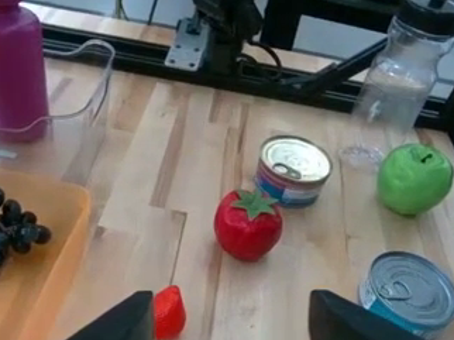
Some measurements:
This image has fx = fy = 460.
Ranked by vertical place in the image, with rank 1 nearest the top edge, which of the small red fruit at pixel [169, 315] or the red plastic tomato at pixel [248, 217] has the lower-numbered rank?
the red plastic tomato

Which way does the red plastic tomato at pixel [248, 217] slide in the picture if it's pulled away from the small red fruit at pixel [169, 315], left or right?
right

